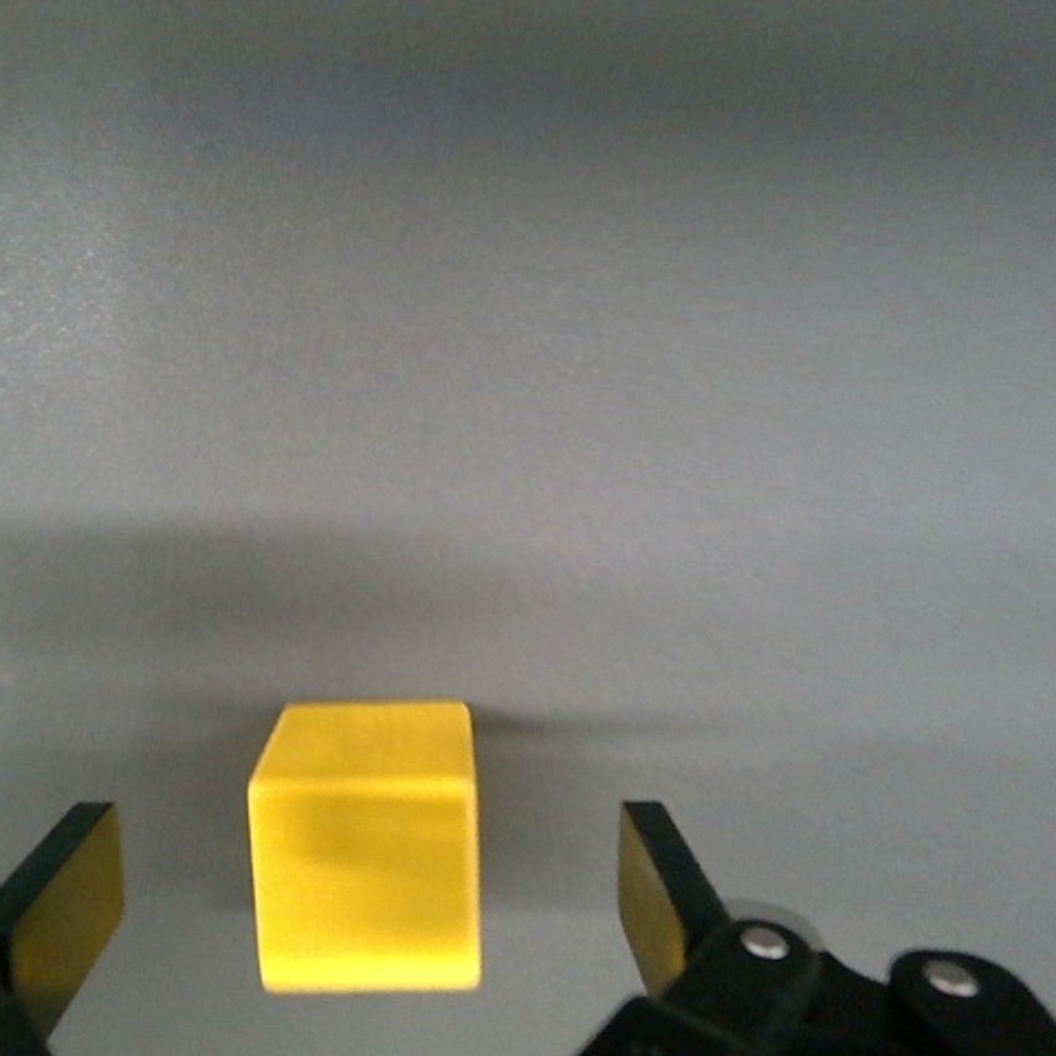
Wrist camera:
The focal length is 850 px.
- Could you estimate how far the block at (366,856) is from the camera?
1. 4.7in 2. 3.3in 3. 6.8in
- 3. 6.8in
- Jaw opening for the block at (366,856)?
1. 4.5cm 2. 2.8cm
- 1. 4.5cm
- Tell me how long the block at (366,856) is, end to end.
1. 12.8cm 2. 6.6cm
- 2. 6.6cm
